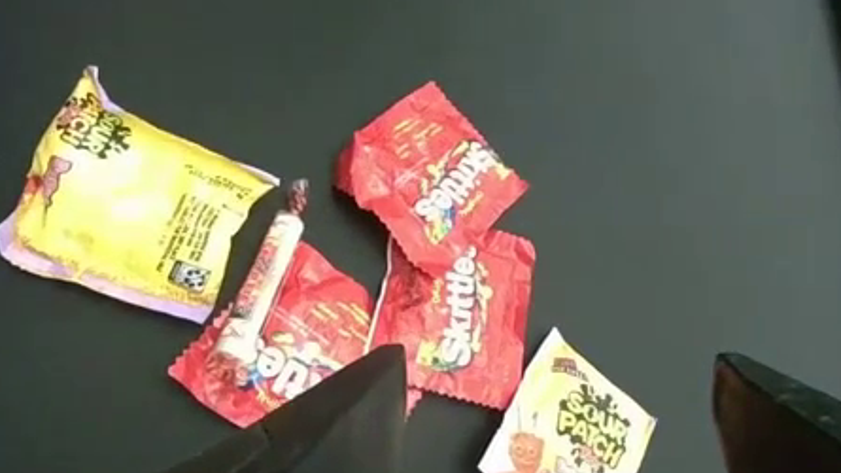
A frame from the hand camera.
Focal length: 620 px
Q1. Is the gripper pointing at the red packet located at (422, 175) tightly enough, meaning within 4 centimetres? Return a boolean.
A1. False

